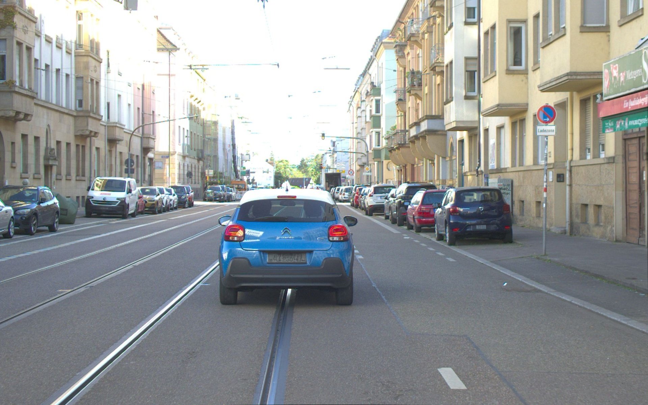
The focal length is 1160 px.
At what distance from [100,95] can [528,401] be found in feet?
185

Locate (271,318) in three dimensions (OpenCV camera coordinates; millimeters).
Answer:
(-605, 1435, 13876)

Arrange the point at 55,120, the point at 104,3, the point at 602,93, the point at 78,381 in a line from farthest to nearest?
the point at 104,3 → the point at 55,120 → the point at 602,93 → the point at 78,381

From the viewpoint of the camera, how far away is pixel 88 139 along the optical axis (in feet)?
208

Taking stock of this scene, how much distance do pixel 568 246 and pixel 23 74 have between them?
2630 cm

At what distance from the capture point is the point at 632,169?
90.5ft

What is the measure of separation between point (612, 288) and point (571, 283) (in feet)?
3.42

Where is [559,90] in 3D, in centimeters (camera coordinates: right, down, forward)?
(632, -284, 3071)

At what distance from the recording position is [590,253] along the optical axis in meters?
25.5

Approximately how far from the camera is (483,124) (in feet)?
164

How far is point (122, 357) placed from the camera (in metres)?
10.8

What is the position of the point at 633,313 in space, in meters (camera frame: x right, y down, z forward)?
(4.01, 1.47, 14.87)

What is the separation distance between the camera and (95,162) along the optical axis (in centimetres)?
6578

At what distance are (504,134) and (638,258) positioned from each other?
22795 millimetres

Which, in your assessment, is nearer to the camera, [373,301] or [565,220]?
[373,301]

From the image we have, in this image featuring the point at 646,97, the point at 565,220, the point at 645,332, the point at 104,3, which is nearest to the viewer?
the point at 645,332

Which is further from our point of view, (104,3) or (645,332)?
(104,3)

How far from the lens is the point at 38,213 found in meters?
36.7

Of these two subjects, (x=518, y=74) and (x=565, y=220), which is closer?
(x=565, y=220)

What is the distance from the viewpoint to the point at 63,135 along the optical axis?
5706 cm

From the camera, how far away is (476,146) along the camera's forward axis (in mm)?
54260

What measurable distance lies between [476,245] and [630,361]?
67.7 ft

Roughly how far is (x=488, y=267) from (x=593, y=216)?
28.2ft
